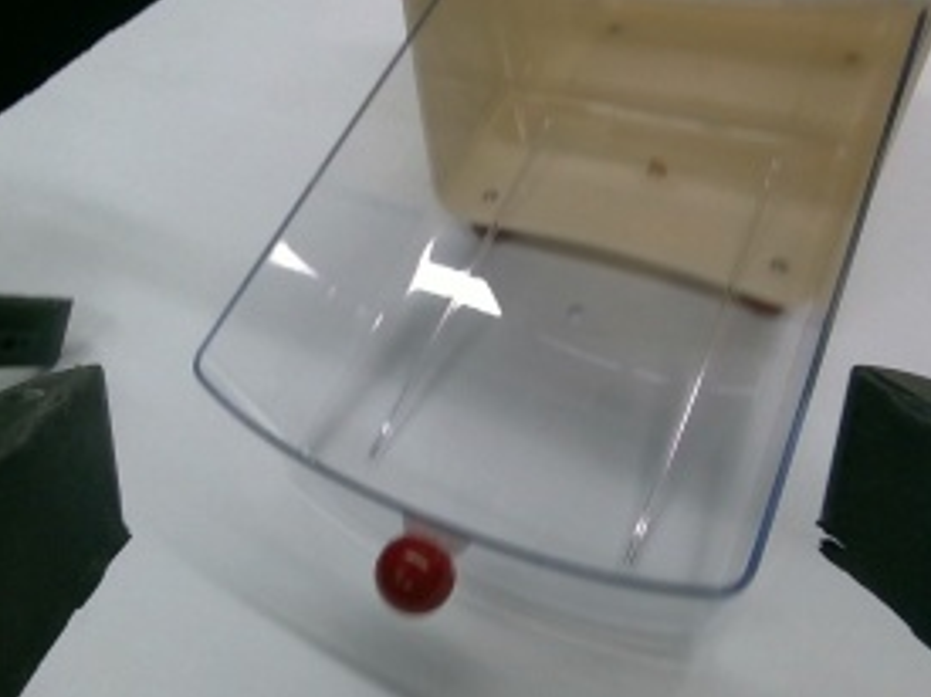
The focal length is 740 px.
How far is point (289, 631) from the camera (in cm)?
18.8
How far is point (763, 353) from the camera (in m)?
0.218
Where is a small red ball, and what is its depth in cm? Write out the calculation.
Location: (418, 566)
Opposite edges: (380, 557), (449, 592)
Size in the image = √((449 - 380)² + (592 - 557)²) = 77 px
Real size ≈ 1.7 cm
Distance = focal length · real size / size in the image = 740 · 1.7 / 77 = 16.3 cm
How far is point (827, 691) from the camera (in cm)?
16.0
